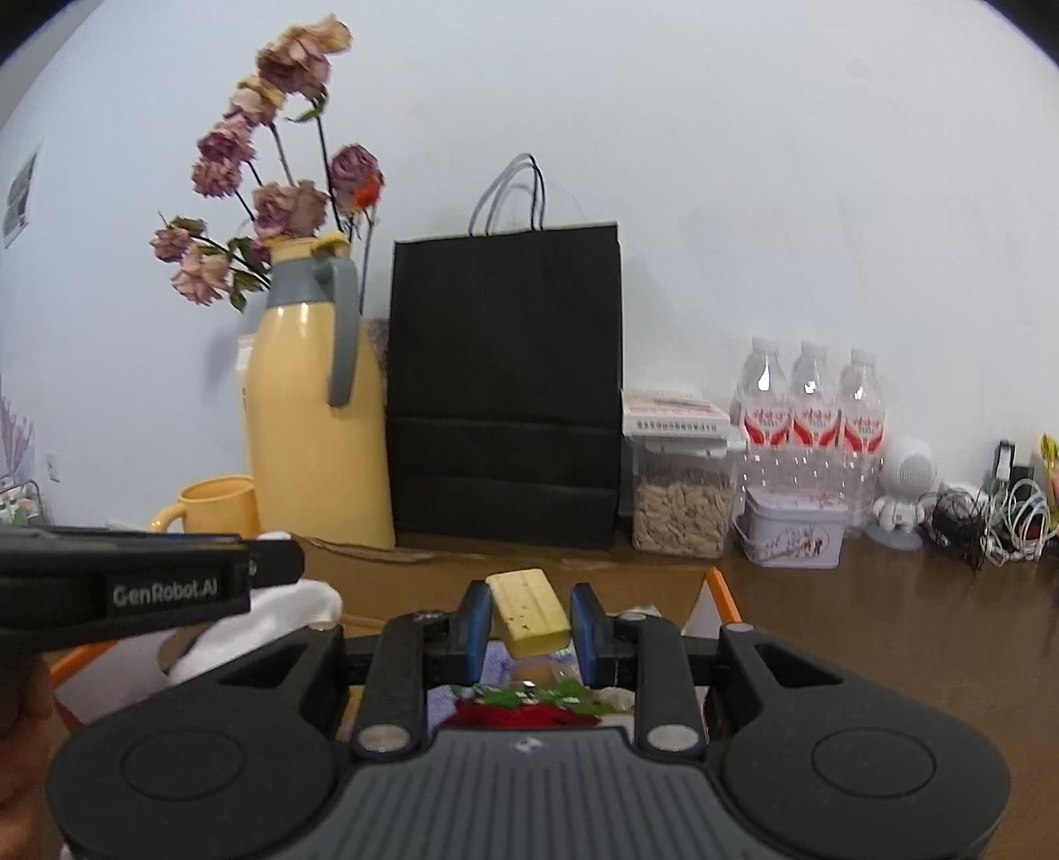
Input: To bring the yellow mug toward the pale yellow block at 531,613, should the gripper drag it rightward in the image?
Output: yes
Input: Does the yellow mug miss out on being the more distant of it and the pale yellow block at 531,613 from the lens?
Output: no
Input: If the image were flipped horizontally, which would be further left, the pale yellow block at 531,613 or the yellow mug?
Output: the pale yellow block
